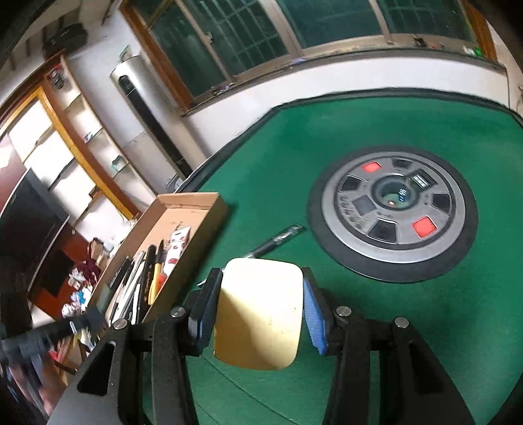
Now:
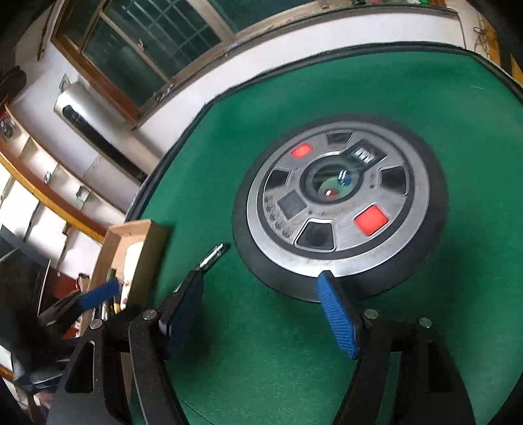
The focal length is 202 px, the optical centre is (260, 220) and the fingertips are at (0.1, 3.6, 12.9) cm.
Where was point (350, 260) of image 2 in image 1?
[407, 252]
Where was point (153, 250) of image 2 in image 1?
[213, 222]
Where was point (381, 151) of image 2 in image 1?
[433, 180]
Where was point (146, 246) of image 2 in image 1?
[208, 216]
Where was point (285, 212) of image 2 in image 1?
[358, 210]
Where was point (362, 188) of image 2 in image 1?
[418, 203]
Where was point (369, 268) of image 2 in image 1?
[421, 259]
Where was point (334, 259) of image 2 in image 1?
[396, 249]
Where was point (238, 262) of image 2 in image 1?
[313, 243]
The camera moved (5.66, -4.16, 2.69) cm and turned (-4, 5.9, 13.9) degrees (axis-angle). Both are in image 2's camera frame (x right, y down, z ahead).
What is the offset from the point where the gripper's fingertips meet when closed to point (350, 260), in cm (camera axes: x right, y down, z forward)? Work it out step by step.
Same point in image 1: (407, 252)
Lens distortion: too large to triangulate
Depth ≈ 13.4 cm
Right of the camera ≈ 6.5 cm
Down from the camera ≈ 2.9 cm
Offset = (right, down, depth) - fingertips = (6.5, 2.9, 13.4) - (0.1, 3.6, 12.9) = (6.4, -0.7, 0.5) cm
If I closed now, would that point be between the fingertips? no
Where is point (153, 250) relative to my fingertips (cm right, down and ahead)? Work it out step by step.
Same point in image 1: (213, 222)
Lens distortion: too large to triangulate
Depth ≈ 26.1 cm
Right of the camera ≈ -15.5 cm
Down from the camera ≈ 4.4 cm
Offset = (right, down, depth) - fingertips = (-15.5, 4.4, 26.1) - (0.1, 3.6, 12.9) = (-15.6, 0.8, 13.2) cm
If I closed now, would that point be between the fingertips? no
